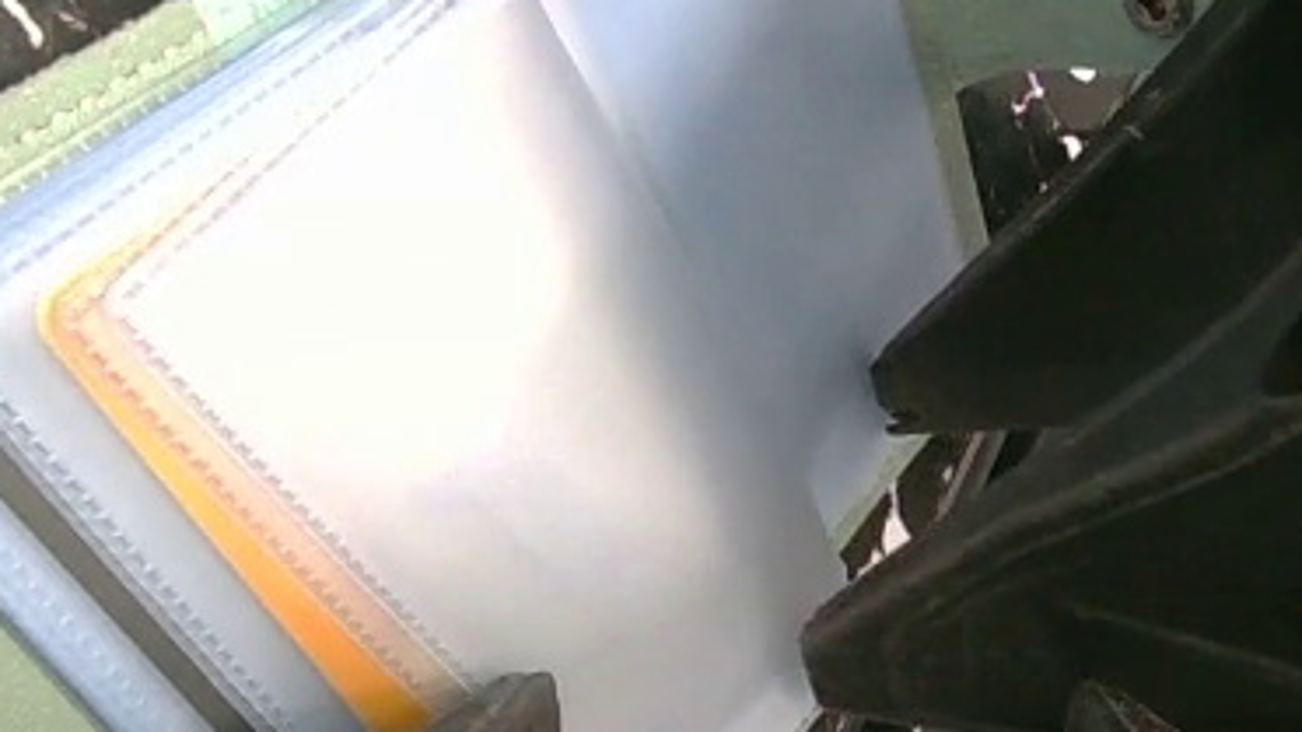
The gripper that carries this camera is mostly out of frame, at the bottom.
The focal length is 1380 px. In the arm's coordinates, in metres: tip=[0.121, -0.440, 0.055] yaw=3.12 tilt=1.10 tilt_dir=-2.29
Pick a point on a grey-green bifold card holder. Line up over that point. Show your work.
Grey-green bifold card holder: pixel (386, 334)
Where the gripper would land: (649, 682)
Error right in the image ~ -0.035 m
Error up in the image ~ 0.040 m
Image right, in the arm's axes = (cos(yaw), sin(yaw)) = (cos(3.12), sin(3.12)) = (-1.000, 0.022)
Image up, in the arm's axes = (-sin(yaw), cos(yaw)) = (-0.022, -1.000)
Move = error right * image right + error up * image up = -0.035 * (-1.000, 0.022) + 0.040 * (-0.022, -1.000) = (0.034, -0.041) m
New position = tip + move = (0.121, -0.440) + (0.034, -0.041) = (0.155, -0.481) m
Length of the move = sqrt(0.034**2 + (-0.041)**2) = 0.053 m
Already lined up (within 0.02 m)? 0.053 >= 0.02, so no
